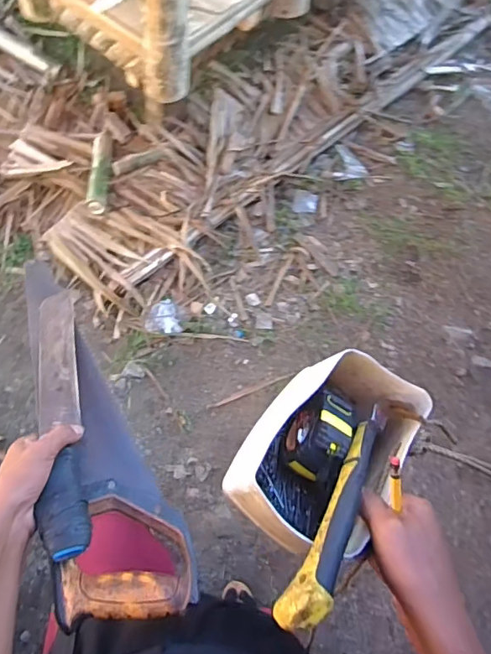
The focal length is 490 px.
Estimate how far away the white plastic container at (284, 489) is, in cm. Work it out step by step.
Endpoints: (384, 367), (271, 539)
Real size ~ 20.8 cm
Size in the image = sqrt((384 - 271)**2 + (539 - 367)**2) = 206 px
Distance from the camera = focal length * real size / size in the image = 490 * 20.8 / 206 = 49.5 cm
